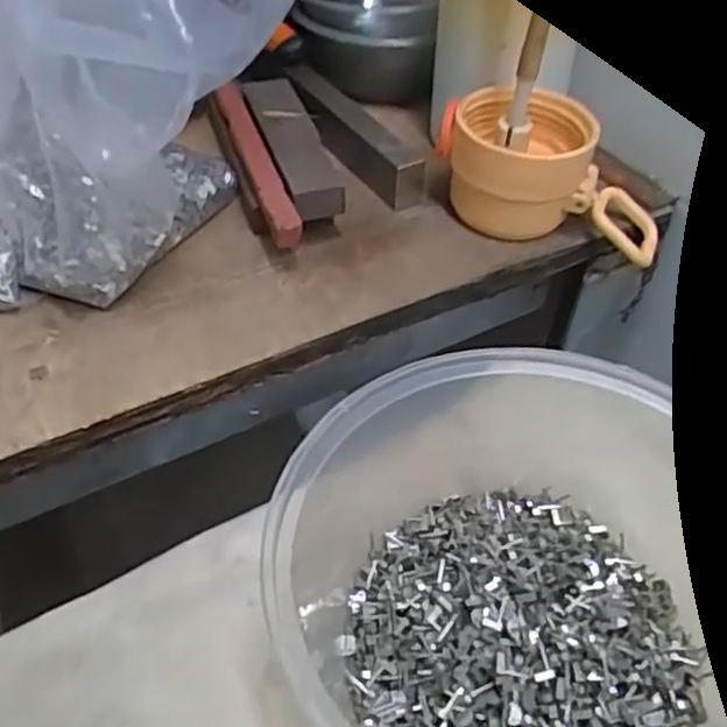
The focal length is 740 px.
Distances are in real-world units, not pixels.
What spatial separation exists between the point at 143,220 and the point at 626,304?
0.829 feet

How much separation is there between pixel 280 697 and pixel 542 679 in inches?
3.13

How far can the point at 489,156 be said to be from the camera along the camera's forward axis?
1.017 feet

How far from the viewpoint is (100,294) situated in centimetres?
30.2

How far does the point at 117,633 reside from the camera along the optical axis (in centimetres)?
24.3

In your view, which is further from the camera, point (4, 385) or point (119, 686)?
point (4, 385)

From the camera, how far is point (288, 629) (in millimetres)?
173

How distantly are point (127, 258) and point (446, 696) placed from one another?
202mm

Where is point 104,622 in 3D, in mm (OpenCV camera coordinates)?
(-87, 87, 248)

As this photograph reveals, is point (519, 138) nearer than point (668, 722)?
No

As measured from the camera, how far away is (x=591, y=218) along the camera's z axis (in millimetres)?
338

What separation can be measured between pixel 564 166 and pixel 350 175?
108 mm

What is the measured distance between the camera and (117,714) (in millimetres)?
223

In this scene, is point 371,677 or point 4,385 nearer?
point 371,677

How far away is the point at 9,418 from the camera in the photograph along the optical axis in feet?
0.885

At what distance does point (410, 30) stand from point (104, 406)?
254mm

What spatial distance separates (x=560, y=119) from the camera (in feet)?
1.124

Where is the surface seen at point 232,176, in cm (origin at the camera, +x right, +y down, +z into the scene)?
(-6.6, -9.4, 37.0)

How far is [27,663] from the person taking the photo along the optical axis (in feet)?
0.783

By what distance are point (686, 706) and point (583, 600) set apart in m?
0.038

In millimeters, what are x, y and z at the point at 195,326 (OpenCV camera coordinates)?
(-69, -15, 302)

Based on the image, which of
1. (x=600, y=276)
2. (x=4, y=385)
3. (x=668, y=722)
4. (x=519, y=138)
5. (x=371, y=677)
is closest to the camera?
(x=668, y=722)

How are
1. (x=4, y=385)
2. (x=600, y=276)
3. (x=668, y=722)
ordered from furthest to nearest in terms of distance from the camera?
(x=600, y=276)
(x=4, y=385)
(x=668, y=722)
